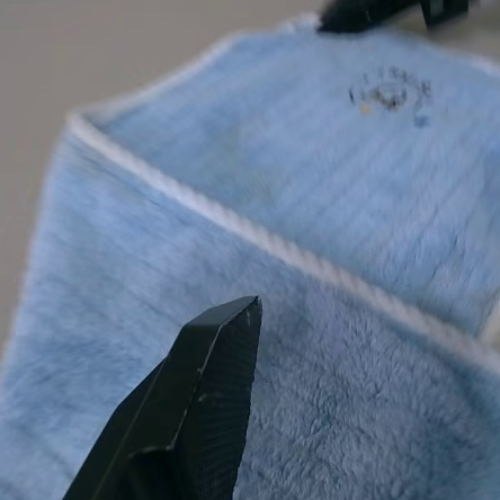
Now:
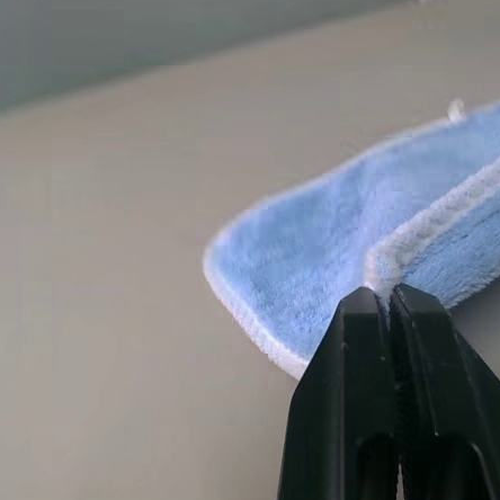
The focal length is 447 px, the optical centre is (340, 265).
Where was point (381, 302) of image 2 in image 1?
moved
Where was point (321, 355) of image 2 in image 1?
on the gripper
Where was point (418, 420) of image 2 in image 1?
on the gripper
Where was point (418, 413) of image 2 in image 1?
on the gripper
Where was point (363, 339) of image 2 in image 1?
on the gripper
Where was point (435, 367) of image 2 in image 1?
on the gripper
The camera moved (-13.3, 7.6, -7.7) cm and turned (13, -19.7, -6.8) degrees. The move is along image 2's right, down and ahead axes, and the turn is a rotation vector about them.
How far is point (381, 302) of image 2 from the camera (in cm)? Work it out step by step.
Same point in image 1: it moved, so can't triangulate
Estimated depth: about 9.2 cm
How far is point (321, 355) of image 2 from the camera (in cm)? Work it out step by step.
Same point in image 1: it moves with the camera, so can't triangulate
Estimated depth: about 7.3 cm
